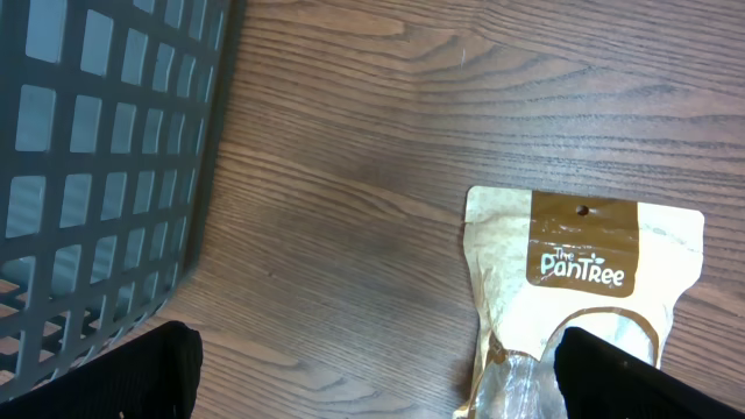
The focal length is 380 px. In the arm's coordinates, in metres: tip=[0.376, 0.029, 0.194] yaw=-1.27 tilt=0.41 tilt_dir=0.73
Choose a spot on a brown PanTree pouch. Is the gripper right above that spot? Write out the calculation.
Brown PanTree pouch: pixel (586, 262)
Going straight down, the gripper lands at: (420, 232)
Offset right in the image ≈ 0.110 m
Offset up in the image ≈ -0.013 m
Image right, in the arm's axes = (cos(yaw), sin(yaw)) = (cos(-1.27), sin(-1.27)) = (0.296, -0.955)
Image up, in the arm's axes = (-sin(yaw), cos(yaw)) = (0.955, 0.296)
Move = offset right × image right + offset up × image up = 0.110 × (0.296, -0.955) + (-0.013) × (0.955, 0.296) = (0.020, -0.109) m
Goal = tip + move = (0.376, 0.029) + (0.020, -0.109) = (0.396, -0.080) m
Distance to move = √(0.020² + (-0.109)²) = 0.111 m
Lined up (within 0.02 m)? 0.111 ≥ 0.02, so no
